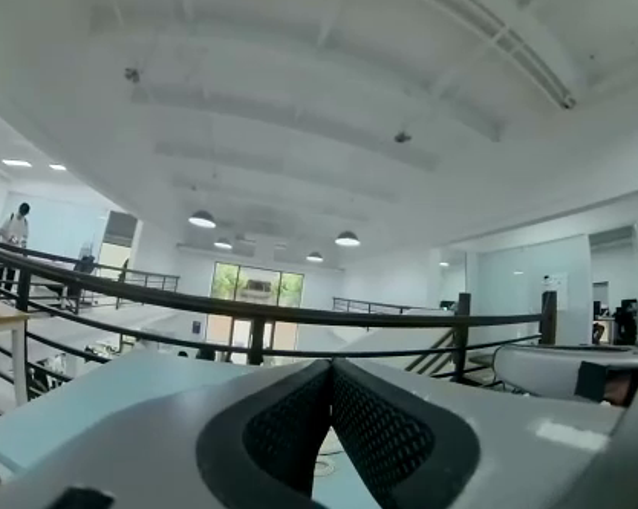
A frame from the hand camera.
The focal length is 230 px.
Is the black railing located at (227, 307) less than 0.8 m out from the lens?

no

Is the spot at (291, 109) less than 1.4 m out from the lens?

no

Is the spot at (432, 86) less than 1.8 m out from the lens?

no

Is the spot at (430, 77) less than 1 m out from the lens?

no

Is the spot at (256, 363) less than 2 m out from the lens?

yes

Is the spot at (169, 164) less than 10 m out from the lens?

yes

